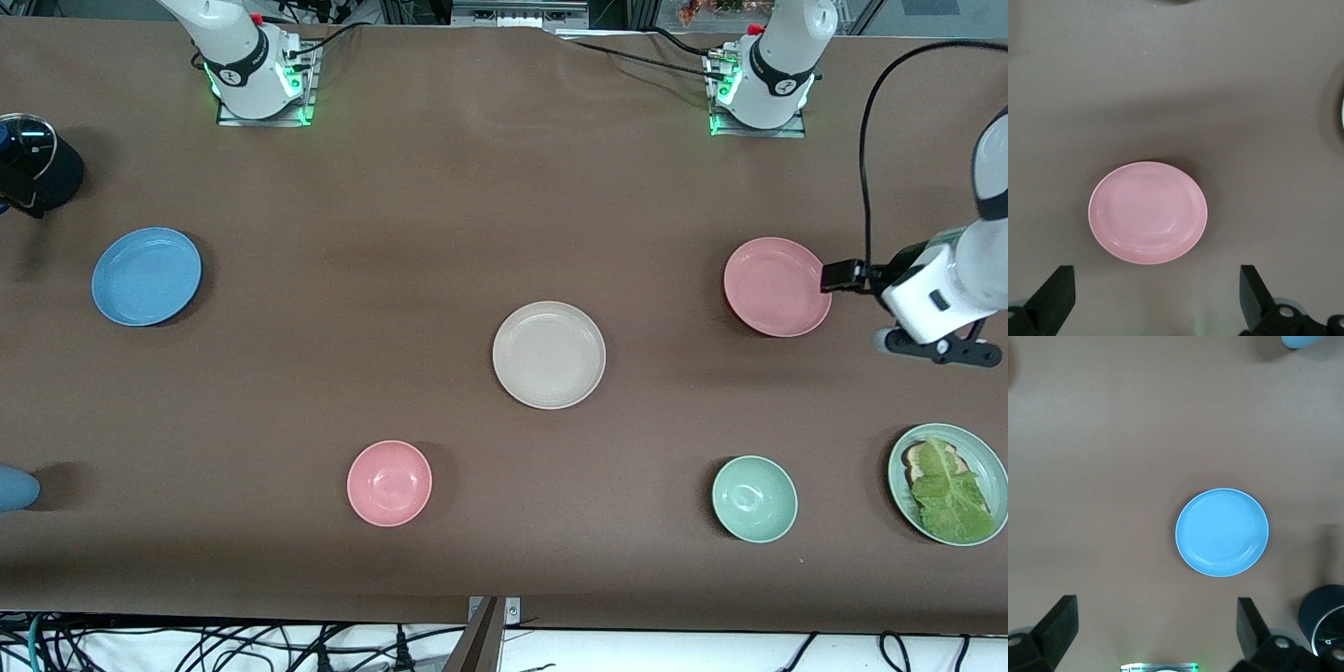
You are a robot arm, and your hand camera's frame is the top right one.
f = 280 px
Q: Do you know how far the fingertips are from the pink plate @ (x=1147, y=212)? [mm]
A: 329
